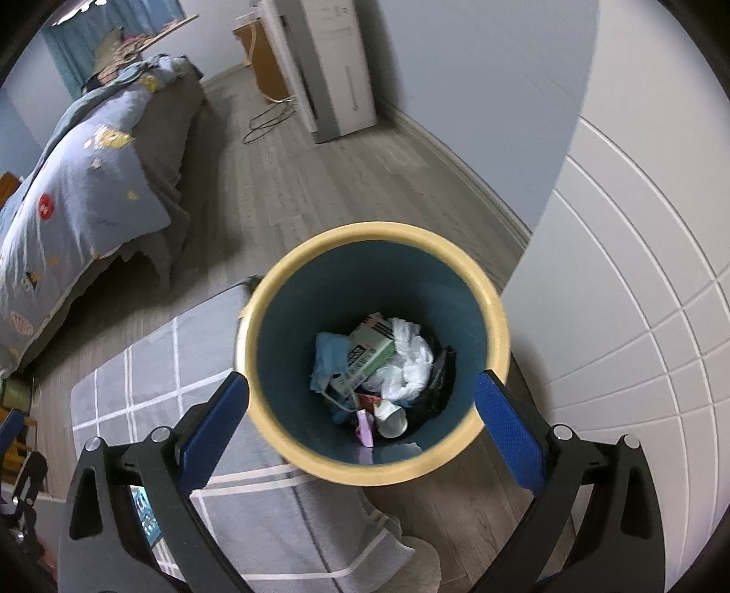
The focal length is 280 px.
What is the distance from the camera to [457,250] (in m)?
0.267

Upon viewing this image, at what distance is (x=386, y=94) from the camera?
76.0 centimetres

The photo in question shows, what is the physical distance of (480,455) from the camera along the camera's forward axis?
15.41 inches

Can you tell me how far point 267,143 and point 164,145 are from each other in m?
0.412

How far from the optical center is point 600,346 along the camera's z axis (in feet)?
0.702

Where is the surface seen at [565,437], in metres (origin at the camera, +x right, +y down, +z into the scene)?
(0.062, 0.042, 0.061)

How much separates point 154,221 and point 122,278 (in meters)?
0.442

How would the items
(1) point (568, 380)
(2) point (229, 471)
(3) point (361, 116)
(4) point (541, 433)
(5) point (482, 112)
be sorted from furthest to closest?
(3) point (361, 116) > (5) point (482, 112) > (1) point (568, 380) > (2) point (229, 471) > (4) point (541, 433)

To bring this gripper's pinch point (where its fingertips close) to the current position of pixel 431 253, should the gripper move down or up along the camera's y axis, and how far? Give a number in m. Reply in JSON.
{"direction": "up", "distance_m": 0.084}

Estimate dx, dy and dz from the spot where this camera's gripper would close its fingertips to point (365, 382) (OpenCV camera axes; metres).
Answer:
(0.005, 0.080, 0.256)

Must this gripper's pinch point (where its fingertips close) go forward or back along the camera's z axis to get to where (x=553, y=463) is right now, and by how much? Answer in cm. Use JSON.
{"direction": "back", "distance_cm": 7.3}

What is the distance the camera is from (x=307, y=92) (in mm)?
679

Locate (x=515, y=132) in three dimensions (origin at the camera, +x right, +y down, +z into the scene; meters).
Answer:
(0.270, -0.291, 0.372)

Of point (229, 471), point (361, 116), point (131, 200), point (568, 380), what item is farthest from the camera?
point (361, 116)

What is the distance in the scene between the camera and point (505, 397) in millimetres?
87

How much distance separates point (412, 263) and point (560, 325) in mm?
205

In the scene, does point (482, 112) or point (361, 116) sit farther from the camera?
point (361, 116)

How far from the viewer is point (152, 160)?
0.623m

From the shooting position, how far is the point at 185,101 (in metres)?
1.003

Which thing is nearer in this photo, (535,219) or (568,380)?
(568,380)

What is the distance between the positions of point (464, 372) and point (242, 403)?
0.289 metres

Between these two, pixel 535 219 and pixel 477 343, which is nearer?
pixel 477 343

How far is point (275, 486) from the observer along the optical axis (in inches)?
8.73

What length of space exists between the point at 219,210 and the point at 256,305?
67.9 cm

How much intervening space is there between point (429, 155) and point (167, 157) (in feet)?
2.924

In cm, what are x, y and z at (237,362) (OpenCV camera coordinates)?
(-12.1, 6.2, 25.2)

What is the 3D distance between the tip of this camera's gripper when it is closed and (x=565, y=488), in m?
0.100
